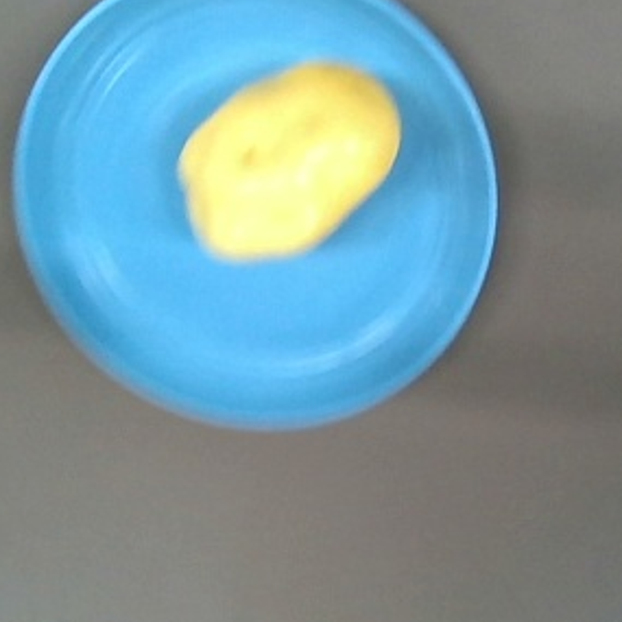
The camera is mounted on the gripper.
Estimate depth: the potato.

310 millimeters

Teleop here, how wide is the potato so I can set the jaws?

62 millimeters

How long is the potato at its longest point?

90 millimeters

Determine the distance from the potato at pixel (284, 160) to the blue plate at pixel (300, 341).

104 millimeters

